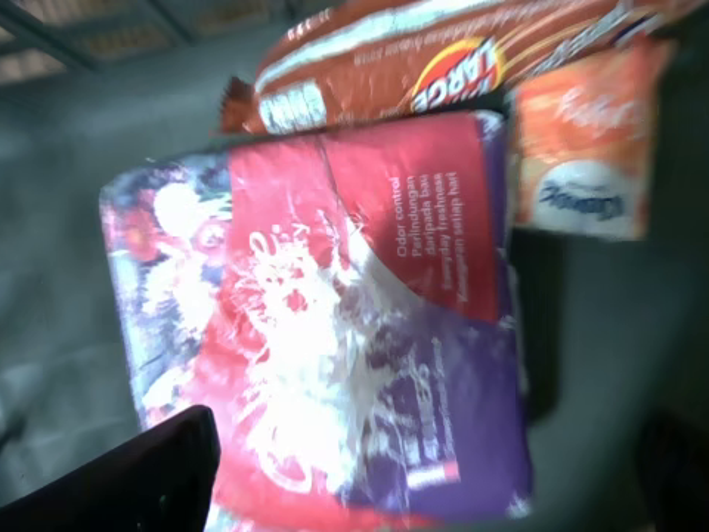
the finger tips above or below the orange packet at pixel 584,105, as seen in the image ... below
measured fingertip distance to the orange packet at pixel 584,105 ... 5 inches
